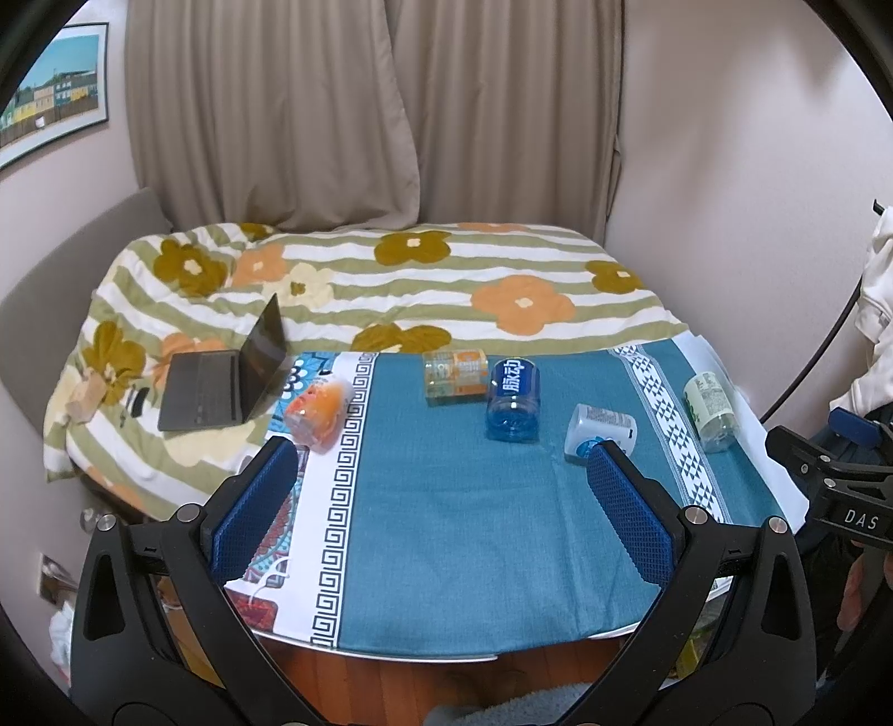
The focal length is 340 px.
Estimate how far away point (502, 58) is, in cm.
101.5
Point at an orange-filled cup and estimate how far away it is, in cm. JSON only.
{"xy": [320, 412], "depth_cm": 37.0}
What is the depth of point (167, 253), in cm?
88.5
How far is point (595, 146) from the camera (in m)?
1.279
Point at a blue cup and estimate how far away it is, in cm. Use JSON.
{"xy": [514, 405], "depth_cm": 37.1}
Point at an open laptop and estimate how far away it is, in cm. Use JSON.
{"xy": [224, 386], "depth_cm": 70.2}
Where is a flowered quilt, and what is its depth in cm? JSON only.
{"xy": [447, 291], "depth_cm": 98.9}
